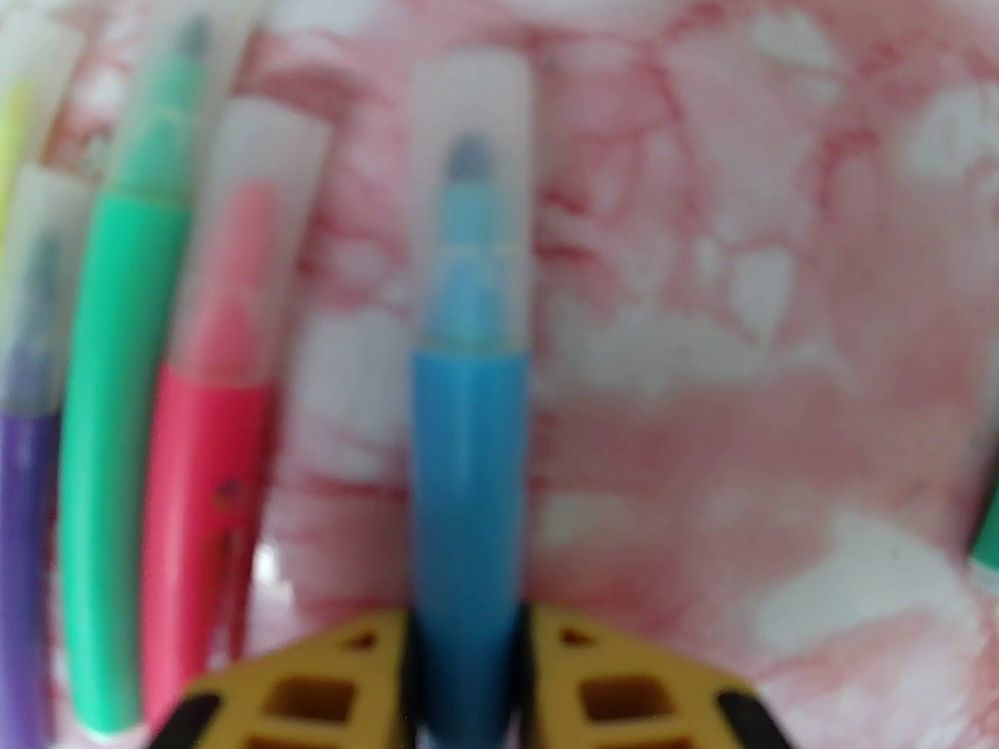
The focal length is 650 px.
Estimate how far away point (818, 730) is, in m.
0.102
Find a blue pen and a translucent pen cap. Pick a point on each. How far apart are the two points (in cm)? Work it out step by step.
Blue pen: at (472, 98), depth ≈ 8.1 cm
Translucent pen cap: at (269, 153), depth ≈ 7.9 cm
Offset in the image plane ≈ 2.7 cm
Depth offset = 8.1 - 7.9 = 0.2 cm
Total distance = sqrt(offset in the image plane^2 + depth offset^2) = sqrt(2.7^2 + 0.2^2) = 2.7 cm
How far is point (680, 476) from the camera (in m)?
0.094
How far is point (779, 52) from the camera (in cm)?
8.8
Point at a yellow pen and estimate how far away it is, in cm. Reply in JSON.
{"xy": [32, 56], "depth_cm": 7.9}
